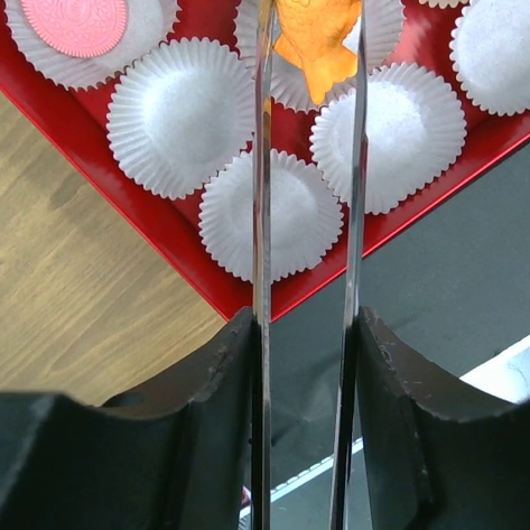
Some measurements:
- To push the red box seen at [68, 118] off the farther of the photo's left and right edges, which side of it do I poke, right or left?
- left
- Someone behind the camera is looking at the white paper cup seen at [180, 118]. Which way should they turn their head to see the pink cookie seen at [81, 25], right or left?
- left
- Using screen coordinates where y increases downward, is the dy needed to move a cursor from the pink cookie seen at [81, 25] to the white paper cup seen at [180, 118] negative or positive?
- positive
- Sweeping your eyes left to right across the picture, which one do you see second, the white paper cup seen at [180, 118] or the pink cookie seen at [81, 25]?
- the white paper cup
